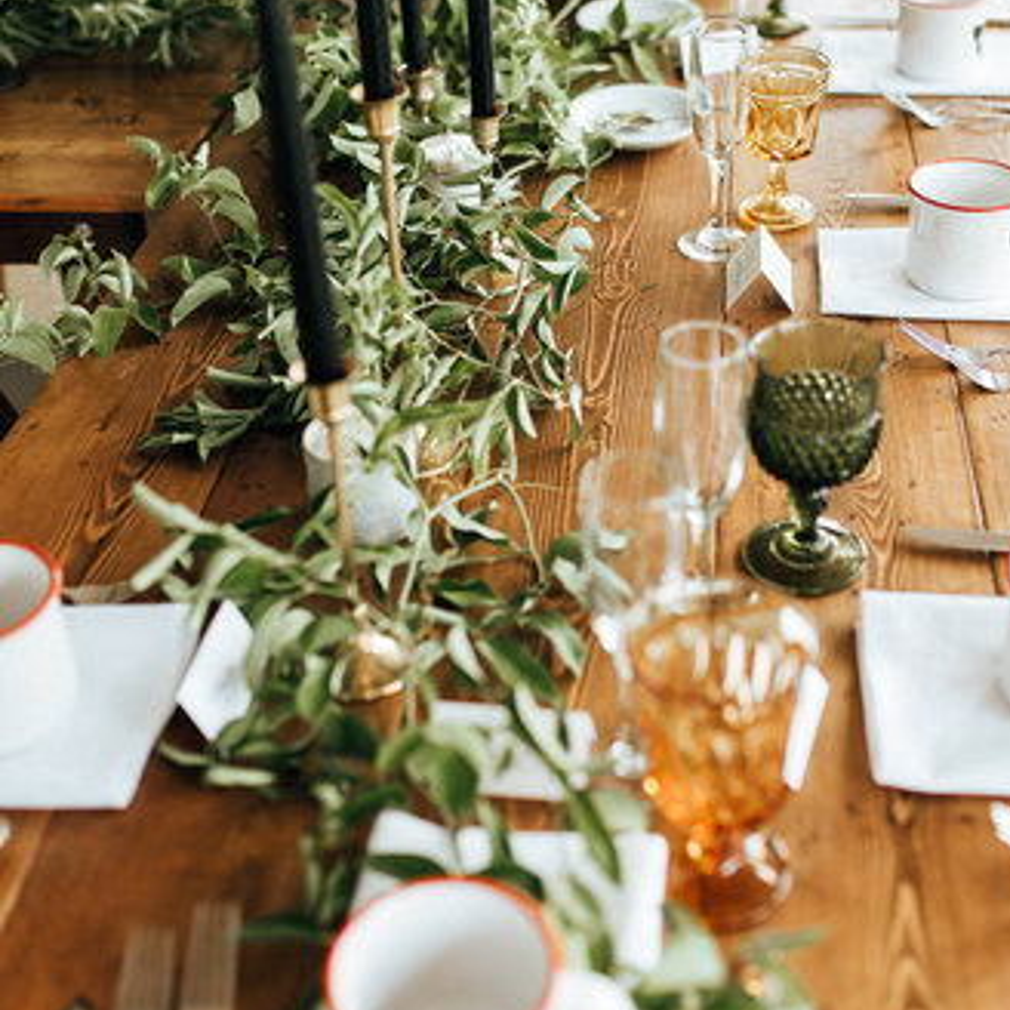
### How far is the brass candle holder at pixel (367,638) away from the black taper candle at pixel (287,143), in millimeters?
268 mm

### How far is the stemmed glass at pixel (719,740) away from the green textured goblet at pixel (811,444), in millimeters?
194 mm

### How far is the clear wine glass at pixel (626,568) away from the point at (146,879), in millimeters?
254 mm

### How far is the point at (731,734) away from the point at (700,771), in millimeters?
20 mm

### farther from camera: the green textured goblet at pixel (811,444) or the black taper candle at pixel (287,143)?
the green textured goblet

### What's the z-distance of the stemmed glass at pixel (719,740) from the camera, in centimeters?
98.0 cm

